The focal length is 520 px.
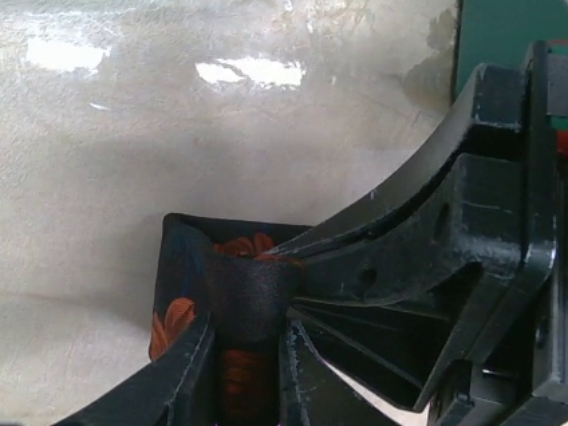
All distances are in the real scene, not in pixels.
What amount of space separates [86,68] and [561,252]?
0.499ft

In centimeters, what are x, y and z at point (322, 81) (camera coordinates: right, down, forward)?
(1.6, -5.5, 22.0)

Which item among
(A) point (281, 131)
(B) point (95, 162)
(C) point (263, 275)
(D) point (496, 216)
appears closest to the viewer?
(D) point (496, 216)

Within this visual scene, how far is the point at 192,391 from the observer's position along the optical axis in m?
0.095

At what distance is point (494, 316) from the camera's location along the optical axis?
4.18 inches

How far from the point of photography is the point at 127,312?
194 mm

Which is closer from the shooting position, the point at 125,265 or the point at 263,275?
the point at 263,275

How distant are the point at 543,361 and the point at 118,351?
15.3 centimetres

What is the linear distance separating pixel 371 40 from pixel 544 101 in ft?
0.435

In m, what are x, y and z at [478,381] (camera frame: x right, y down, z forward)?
(0.047, 0.041, 0.124)

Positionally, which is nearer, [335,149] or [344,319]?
[344,319]

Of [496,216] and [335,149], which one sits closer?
[496,216]

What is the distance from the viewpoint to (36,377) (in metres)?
0.181

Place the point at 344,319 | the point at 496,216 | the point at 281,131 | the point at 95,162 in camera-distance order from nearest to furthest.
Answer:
the point at 496,216
the point at 344,319
the point at 95,162
the point at 281,131

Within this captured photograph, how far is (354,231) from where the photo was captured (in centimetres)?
14.6

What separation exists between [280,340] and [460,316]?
1.65 inches

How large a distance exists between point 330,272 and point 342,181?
0.095 m

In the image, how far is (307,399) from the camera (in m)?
0.085

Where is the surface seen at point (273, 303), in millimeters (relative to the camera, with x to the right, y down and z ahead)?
(-2, 22, 125)

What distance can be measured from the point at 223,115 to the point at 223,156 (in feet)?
0.050

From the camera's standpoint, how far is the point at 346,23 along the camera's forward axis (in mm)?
222

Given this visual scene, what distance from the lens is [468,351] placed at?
121 mm

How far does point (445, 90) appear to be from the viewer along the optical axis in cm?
25.4
